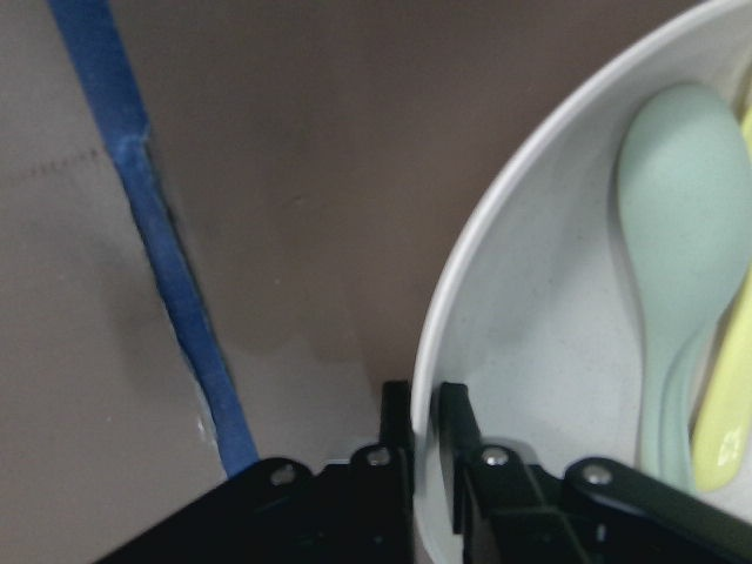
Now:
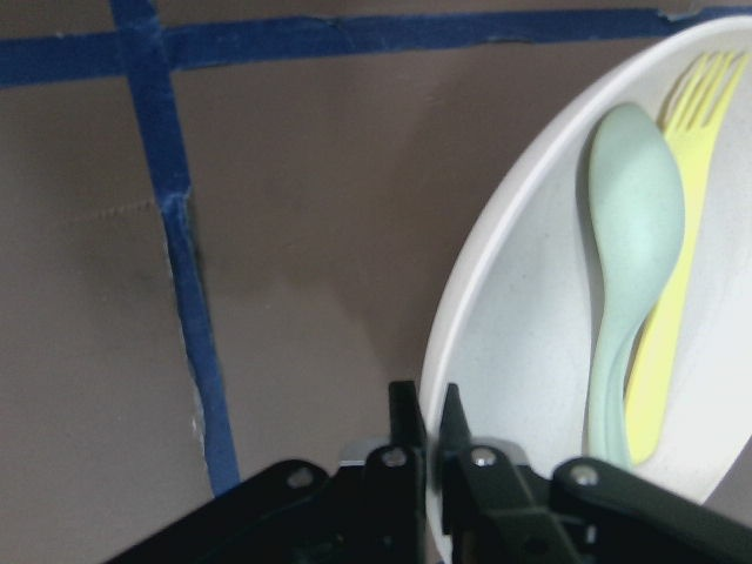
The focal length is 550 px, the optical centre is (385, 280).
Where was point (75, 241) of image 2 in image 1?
[10, 206]
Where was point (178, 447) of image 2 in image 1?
[186, 452]
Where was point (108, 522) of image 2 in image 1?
[117, 534]
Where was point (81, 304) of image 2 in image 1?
[34, 286]
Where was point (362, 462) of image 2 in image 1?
on the gripper
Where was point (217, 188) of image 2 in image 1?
[186, 125]
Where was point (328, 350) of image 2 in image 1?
[365, 335]
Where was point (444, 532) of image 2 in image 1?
moved
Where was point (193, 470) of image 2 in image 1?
[209, 478]
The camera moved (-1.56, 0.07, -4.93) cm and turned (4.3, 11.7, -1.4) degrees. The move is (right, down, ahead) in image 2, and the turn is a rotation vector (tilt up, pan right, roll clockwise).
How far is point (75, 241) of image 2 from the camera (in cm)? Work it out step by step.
In image 1: (10, 206)
Lens distortion: small
Corrected for the turn = (10, 206) rotated by (-4.3, -11.7, 1.4) degrees = (-178, 226)
Shift in x = -178 - 75 = -253 px
Pixels from centre = -178 - 385 = -563 px
Depth = (focal length * move right - pixels from centre * move ahead) / shift = (550 * (-1.56) - (-563) * (-4.93)) / (-253) = (-858 - 2775.59) / (-253) = -3633.59 / (-253) = 14.4 cm
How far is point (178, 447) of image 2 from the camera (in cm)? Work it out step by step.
In image 1: (186, 452)
Lens distortion: small
Corrected for the turn = (186, 452) rotated by (-4.3, -11.7, 1.4) degrees = (33, 513)
Shift in x = 33 - 178 = -145 px
Pixels from centre = 33 - 385 = -352 px
Depth = (focal length * move right - pixels from centre * move ahead) / shift = (550 * (-1.56) - (-352) * (-4.93)) / (-145) = (-858 - 1735.36) / (-145) = -2593.36 / (-145) = 17.9 cm
